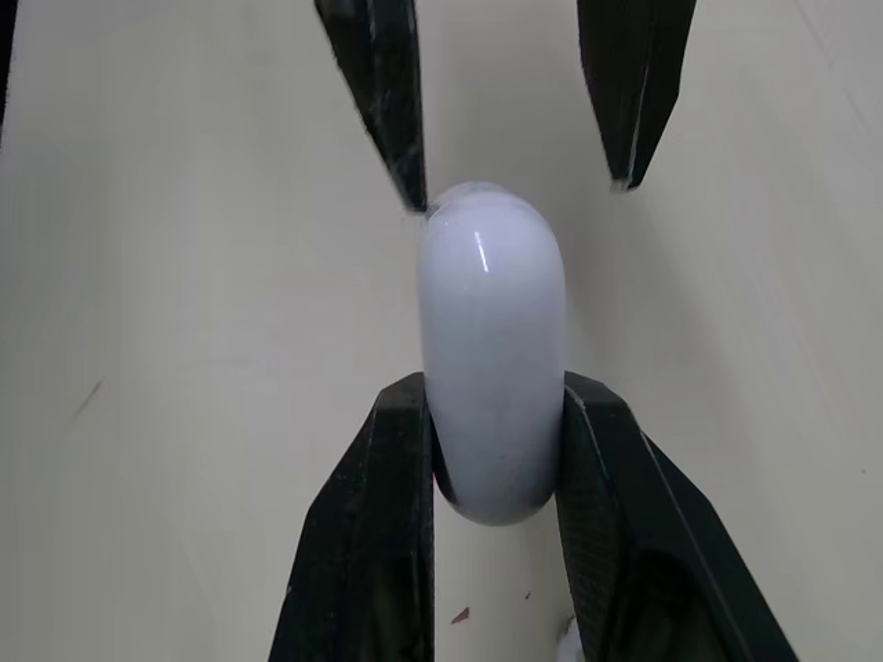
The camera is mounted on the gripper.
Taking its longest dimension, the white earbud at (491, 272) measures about 5 cm.
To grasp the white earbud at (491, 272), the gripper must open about 2 cm.
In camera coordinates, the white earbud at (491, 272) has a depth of 7 cm.
